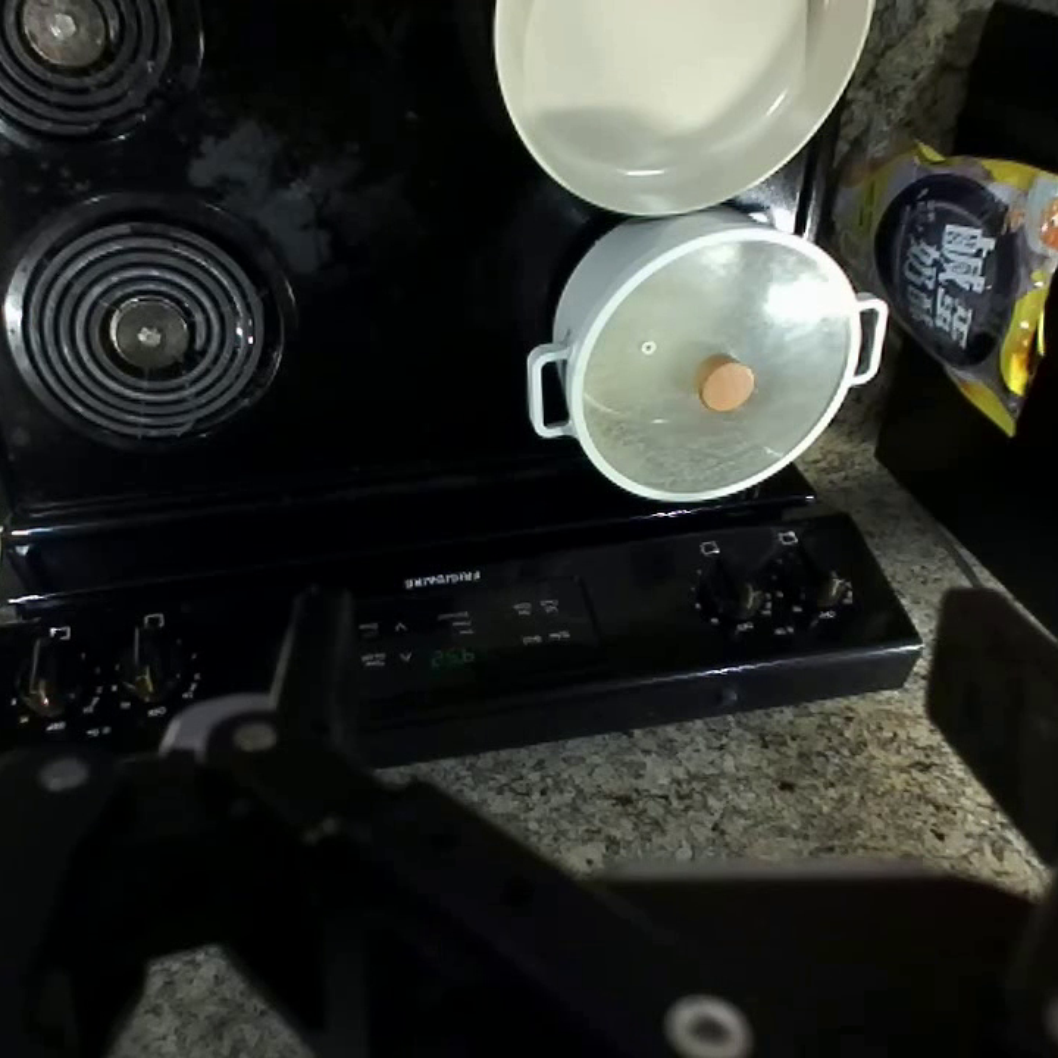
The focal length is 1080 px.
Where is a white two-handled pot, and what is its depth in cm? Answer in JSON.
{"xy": [717, 343], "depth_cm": 86.6}
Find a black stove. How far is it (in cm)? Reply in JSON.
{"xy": [247, 232], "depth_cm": 83.0}
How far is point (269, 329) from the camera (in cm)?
87.6
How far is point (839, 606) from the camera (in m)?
0.94
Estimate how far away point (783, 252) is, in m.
0.83
